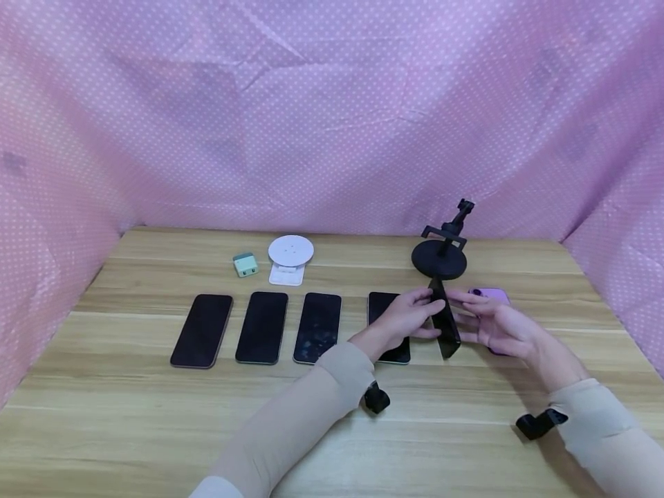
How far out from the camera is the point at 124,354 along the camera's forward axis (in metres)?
0.507

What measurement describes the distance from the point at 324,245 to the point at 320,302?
0.594ft

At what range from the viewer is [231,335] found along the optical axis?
0.540 metres

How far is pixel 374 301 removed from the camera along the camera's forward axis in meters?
0.607

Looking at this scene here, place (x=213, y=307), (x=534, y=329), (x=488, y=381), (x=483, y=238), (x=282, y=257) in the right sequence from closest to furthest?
(x=534, y=329) → (x=488, y=381) → (x=213, y=307) → (x=282, y=257) → (x=483, y=238)

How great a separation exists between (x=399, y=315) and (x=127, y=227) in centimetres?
62.8

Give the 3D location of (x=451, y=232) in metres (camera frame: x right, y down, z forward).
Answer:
(0.206, -0.031, 0.560)

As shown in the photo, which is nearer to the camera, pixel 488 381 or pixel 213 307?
pixel 488 381

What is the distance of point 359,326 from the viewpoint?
0.576 metres

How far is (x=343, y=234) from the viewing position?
2.434 ft

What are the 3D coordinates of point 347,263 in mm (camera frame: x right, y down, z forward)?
(32, 34, 683)

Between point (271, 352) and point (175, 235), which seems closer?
point (271, 352)

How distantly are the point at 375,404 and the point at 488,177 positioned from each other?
19.28 inches

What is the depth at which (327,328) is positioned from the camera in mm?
556

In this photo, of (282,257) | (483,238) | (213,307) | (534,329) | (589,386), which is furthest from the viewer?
(483,238)

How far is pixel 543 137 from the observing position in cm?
54.4

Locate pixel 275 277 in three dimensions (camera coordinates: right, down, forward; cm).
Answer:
(-11.3, 6.4, 63.3)

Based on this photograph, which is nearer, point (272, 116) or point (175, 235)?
point (272, 116)

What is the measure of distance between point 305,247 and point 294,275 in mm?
75

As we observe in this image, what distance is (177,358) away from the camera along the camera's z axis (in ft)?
1.652

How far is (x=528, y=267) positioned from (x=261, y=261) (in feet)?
1.830

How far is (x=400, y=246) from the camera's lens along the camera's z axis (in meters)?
0.736

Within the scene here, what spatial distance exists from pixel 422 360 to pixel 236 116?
537 millimetres
